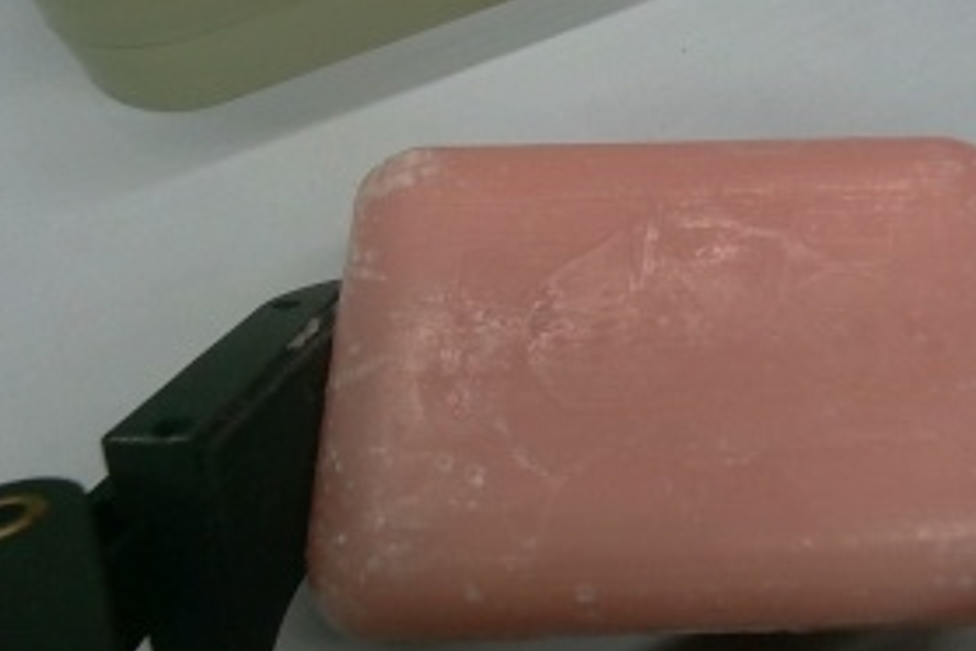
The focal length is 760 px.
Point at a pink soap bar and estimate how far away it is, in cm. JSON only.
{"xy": [704, 414], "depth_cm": 6.8}
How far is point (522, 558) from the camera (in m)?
0.062
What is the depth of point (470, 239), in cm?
7.6
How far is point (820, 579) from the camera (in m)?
0.063
